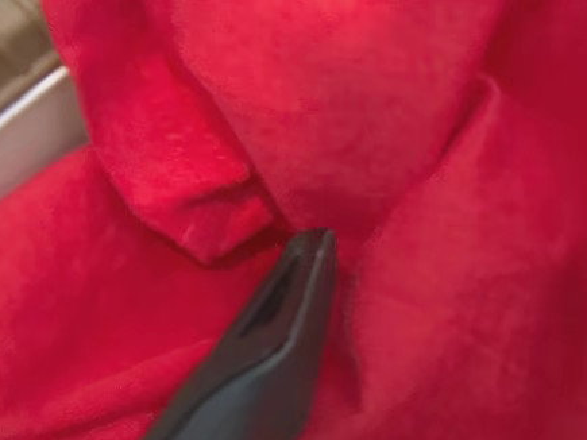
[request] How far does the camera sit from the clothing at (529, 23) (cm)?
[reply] About 10.5 centimeters.
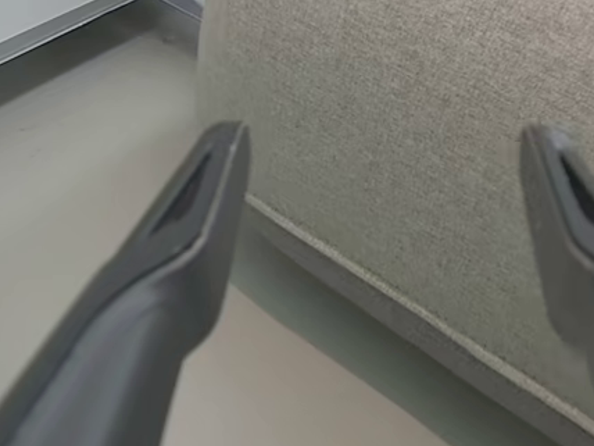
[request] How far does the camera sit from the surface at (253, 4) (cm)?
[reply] About 34.9 centimeters.
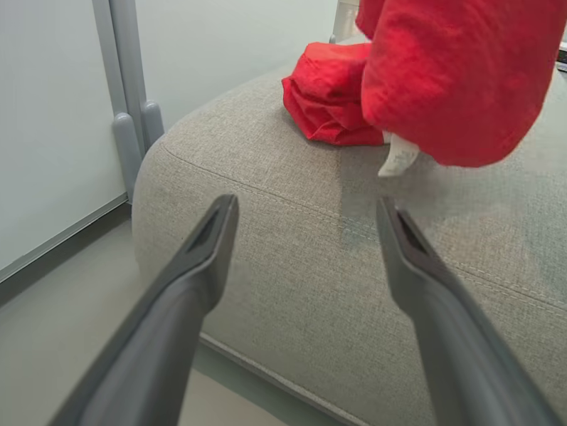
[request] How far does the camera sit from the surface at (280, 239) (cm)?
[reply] About 30.9 centimeters.
